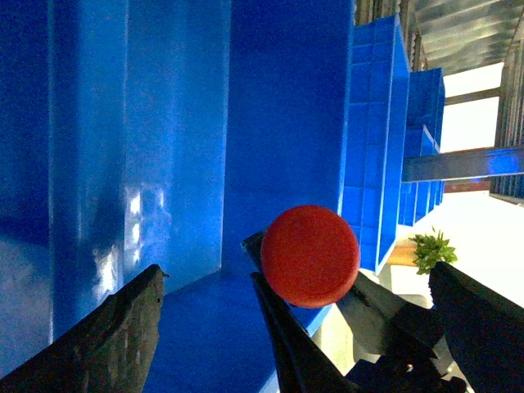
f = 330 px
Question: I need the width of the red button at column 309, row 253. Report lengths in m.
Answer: I'd say 0.034 m.

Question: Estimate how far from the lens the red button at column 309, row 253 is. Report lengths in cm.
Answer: The red button at column 309, row 253 sits about 11.3 cm away.

